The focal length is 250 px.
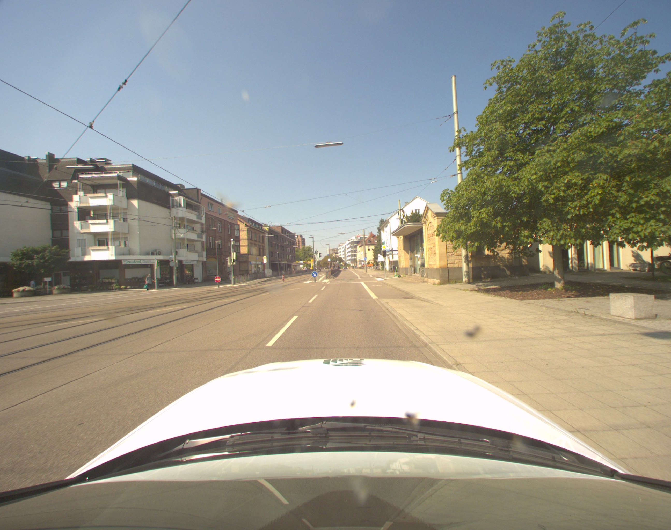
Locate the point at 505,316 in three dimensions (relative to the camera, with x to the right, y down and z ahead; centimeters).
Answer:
(435, 136, 660)

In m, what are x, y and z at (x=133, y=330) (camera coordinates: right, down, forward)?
(-5.80, 1.87, 7.05)

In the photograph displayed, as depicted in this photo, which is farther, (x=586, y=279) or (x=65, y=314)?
(x=586, y=279)

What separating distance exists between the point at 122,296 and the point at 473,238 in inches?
1056

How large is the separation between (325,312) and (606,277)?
51.1ft

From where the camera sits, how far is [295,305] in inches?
412

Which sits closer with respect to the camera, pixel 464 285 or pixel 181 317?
pixel 181 317

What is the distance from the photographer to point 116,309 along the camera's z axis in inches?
466

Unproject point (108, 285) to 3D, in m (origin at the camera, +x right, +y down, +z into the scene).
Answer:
(-26.04, 2.43, 28.19)

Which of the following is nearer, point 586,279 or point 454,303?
point 454,303

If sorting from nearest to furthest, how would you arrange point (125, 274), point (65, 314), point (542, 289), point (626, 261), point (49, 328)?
point (49, 328), point (542, 289), point (65, 314), point (626, 261), point (125, 274)

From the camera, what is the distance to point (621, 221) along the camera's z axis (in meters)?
7.09

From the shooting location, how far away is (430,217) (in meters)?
17.1

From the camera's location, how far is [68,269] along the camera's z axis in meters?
28.3

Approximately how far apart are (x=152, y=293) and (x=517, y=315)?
27119 mm

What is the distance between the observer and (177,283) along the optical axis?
33820 mm

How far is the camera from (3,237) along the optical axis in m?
24.4

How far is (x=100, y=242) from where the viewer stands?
29.0 meters

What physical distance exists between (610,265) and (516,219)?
43.6 feet

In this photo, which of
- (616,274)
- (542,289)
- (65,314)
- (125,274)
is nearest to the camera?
(542,289)

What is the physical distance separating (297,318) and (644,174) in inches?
403

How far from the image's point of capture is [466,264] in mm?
14692

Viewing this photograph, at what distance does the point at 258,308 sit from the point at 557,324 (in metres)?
9.15
